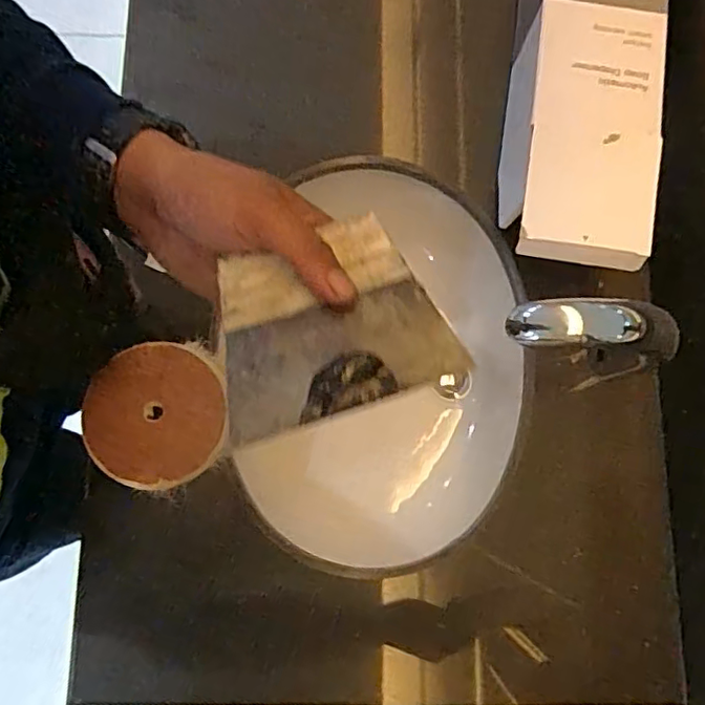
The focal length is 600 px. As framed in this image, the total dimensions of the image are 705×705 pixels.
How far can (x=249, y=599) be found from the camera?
644 millimetres

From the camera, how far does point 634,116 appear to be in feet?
1.855

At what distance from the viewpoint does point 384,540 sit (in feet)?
2.669

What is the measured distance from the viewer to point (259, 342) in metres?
0.283

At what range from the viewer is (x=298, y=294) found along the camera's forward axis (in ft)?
0.960

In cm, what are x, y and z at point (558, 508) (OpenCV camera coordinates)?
(22.9, 17.3, 66.8)

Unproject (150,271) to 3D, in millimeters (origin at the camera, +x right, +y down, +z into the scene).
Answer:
(-217, -87, 646)

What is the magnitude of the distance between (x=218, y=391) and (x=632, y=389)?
0.423 m

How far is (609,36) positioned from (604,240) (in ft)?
0.689

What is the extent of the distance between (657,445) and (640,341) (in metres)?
0.195

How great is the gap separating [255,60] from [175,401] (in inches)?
17.27

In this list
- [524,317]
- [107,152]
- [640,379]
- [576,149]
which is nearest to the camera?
[107,152]

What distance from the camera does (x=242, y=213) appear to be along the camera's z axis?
285 mm

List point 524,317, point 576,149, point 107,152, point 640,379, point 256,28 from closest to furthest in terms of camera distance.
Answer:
point 107,152 → point 524,317 → point 576,149 → point 640,379 → point 256,28

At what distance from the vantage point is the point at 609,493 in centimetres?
64.6

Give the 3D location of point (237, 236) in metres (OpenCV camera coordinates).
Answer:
(-0.056, -0.056, 0.291)

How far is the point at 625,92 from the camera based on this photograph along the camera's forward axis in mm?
573

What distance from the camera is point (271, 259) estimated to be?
0.976 feet

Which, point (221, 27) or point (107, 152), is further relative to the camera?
point (221, 27)

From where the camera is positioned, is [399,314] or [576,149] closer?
[399,314]

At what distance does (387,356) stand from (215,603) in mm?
475

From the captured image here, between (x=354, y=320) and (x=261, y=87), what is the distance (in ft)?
1.854

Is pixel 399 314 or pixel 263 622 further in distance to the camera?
pixel 263 622
